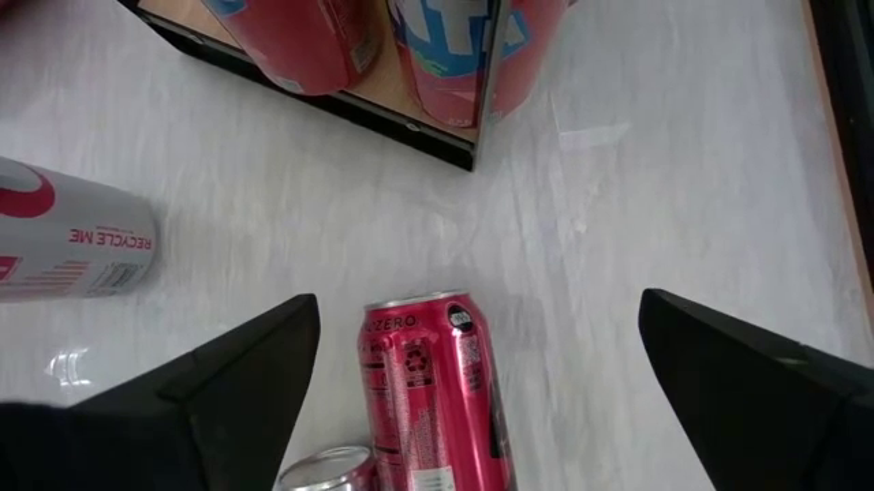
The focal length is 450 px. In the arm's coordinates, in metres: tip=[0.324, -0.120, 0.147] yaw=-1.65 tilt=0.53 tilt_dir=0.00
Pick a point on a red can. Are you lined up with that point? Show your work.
Red can: at (426, 389)
Going straight down, the gripper lands at: (469, 322)
Offset right in the image ≈ -0.019 m
Offset up in the image ≈ -0.028 m
Image right, in the arm's axes = (cos(yaw), sin(yaw)) = (cos(-1.65), sin(-1.65)) = (-0.079, -0.997)
Image up, in the arm's axes = (-sin(yaw), cos(yaw)) = (0.997, -0.079)
Move = offset right · image right + offset up · image up = -0.019 · (-0.079, -0.997) + (-0.028) · (0.997, -0.079) = (-0.026, 0.021) m
Goal = tip + move = (0.324, -0.120) + (-0.026, 0.021) = (0.298, -0.099) m
Distance to move = √((-0.026)² + 0.021²) = 0.033 m
Lined up (within 0.02 m)? 0.033 ≥ 0.02, so no
